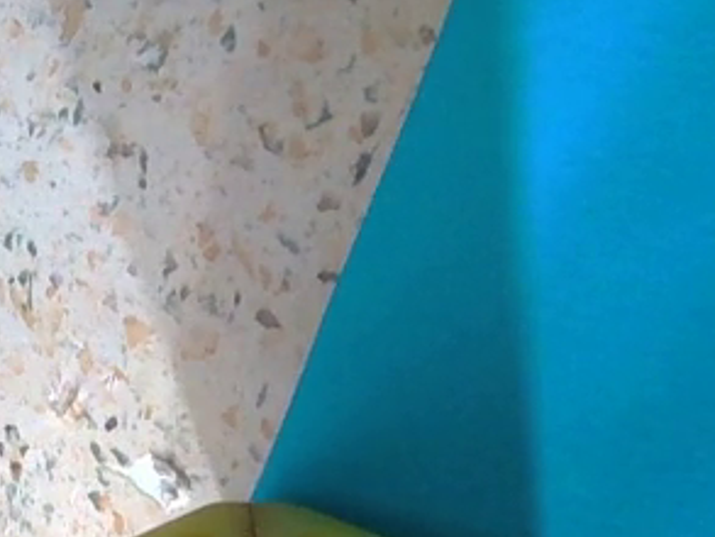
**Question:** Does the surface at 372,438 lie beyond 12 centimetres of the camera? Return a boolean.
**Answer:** False

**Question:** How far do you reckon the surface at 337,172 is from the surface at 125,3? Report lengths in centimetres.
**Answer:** Around 3.5 centimetres.

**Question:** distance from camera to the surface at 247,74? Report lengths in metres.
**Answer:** Around 0.095 metres.

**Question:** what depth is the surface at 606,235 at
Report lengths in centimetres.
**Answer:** Around 7.7 centimetres.

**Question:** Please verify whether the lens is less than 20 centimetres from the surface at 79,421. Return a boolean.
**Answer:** True

